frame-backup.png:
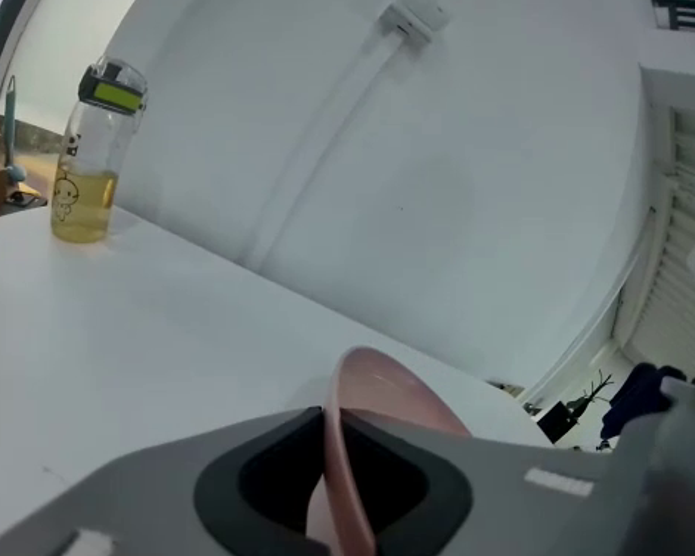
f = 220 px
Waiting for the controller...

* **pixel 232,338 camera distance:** 18.9cm
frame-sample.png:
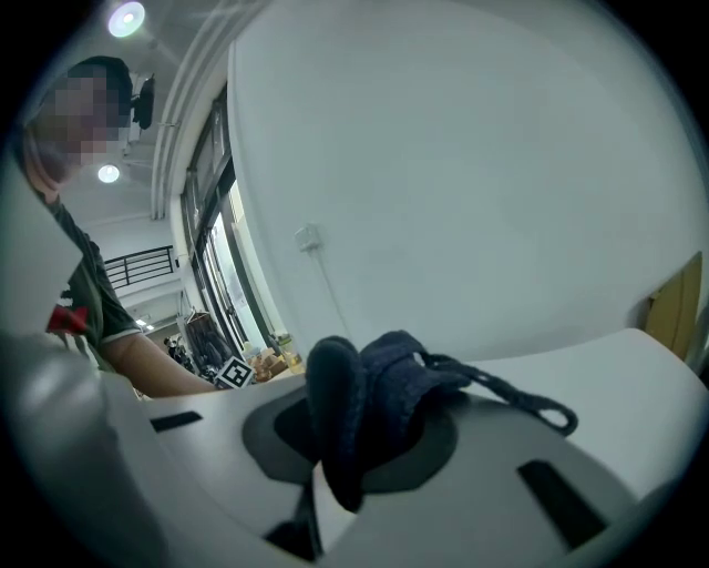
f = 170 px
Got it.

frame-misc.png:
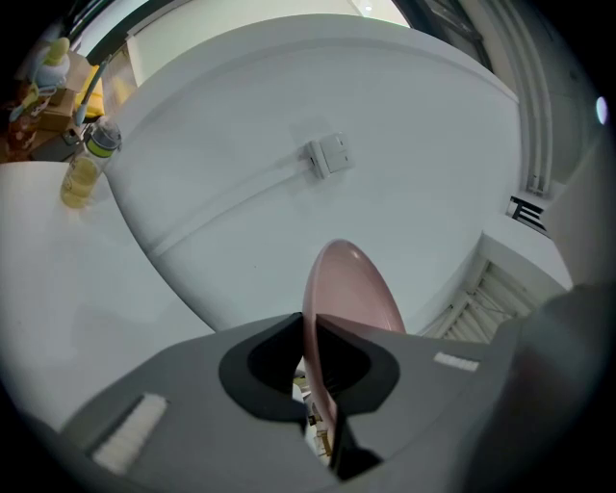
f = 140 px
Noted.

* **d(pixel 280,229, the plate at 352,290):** 24.0cm
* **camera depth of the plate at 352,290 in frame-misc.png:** 17.8cm
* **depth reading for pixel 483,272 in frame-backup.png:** 52.3cm
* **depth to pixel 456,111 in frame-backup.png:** 34.3cm
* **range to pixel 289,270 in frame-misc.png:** 41.6cm
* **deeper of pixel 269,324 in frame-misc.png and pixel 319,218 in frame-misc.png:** pixel 319,218 in frame-misc.png
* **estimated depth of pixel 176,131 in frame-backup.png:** 24.0cm
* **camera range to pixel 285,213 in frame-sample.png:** 66.8cm
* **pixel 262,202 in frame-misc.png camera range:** 32.1cm
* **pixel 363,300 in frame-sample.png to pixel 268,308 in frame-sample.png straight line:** 136.2cm
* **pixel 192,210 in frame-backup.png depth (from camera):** 29.5cm
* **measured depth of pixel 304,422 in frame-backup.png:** 8.3cm
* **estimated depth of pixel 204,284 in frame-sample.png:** 249.3cm
